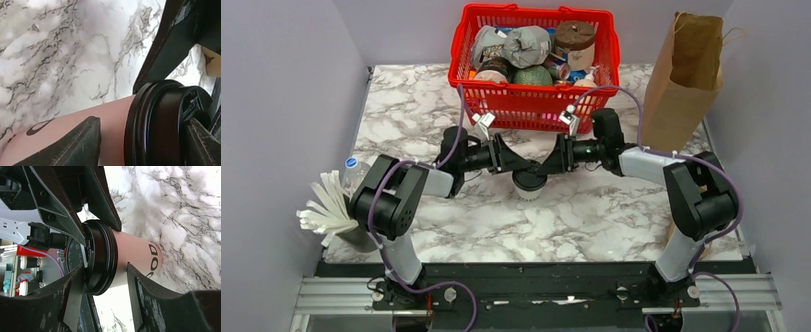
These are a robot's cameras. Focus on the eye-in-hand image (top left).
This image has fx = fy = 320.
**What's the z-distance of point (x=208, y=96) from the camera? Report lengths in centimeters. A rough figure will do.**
It's roughly 17 cm from the lens.

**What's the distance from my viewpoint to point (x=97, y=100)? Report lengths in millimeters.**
The camera is 291 mm from point (x=97, y=100).

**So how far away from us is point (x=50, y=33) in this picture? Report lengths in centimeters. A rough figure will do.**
I'd estimate 26 cm.

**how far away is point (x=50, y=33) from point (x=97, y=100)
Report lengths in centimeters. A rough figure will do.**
About 7 cm.

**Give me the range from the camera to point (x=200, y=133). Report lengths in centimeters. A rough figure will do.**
Its depth is about 12 cm.

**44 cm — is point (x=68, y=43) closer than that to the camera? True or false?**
True.

